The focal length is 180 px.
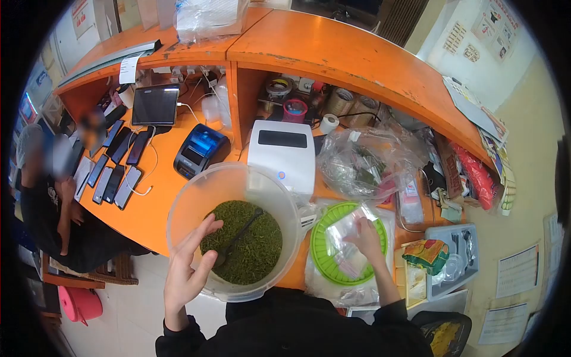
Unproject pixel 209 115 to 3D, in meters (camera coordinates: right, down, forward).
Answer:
(-0.313, -0.255, 0.629)

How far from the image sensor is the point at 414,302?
0.412 metres

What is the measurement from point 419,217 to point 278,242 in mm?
601

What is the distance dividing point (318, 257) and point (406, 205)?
42.9 centimetres

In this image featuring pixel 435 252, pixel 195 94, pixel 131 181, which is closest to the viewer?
pixel 435 252

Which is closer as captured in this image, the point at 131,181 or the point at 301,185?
the point at 301,185

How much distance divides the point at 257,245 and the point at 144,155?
1.863ft

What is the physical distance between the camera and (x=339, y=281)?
1.479 ft

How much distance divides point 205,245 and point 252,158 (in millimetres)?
252

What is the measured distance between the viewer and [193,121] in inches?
26.46

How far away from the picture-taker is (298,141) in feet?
1.579

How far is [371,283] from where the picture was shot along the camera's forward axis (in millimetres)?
460

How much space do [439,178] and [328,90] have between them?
2.050ft

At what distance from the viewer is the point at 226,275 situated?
0.367 meters

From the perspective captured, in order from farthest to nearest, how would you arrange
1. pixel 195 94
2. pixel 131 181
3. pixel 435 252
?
pixel 195 94, pixel 131 181, pixel 435 252

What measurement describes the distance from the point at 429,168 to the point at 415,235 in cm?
32.2

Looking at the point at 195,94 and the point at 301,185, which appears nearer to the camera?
the point at 301,185

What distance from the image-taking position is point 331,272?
451mm

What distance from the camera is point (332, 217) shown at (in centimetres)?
51.5

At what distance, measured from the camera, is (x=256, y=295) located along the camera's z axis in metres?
0.252

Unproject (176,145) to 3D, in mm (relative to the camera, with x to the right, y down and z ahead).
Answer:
(-446, -139, 606)

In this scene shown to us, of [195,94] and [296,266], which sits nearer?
[296,266]

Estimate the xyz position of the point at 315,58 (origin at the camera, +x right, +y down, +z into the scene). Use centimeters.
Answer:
(4.6, -22.8, 28.5)
